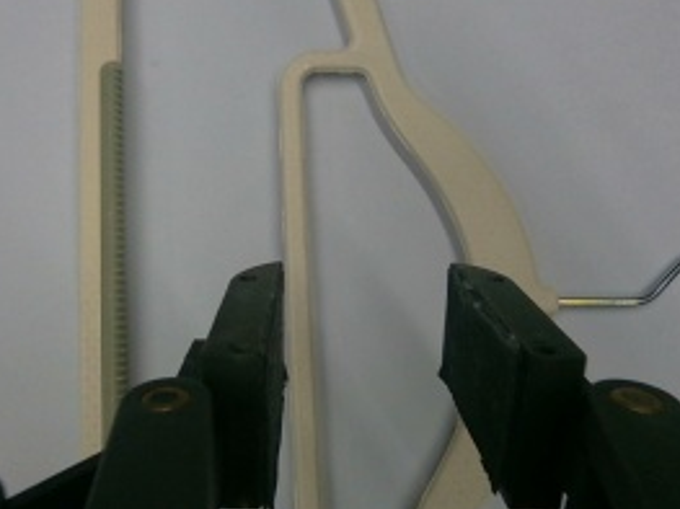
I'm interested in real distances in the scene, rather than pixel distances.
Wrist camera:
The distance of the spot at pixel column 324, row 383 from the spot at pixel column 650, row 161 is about 118 millimeters.
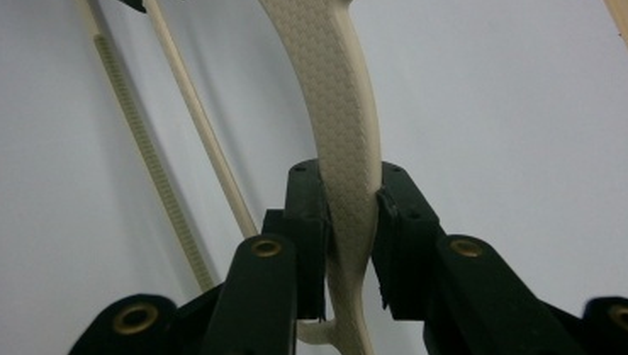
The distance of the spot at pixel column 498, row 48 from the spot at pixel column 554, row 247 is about 143 millimeters.
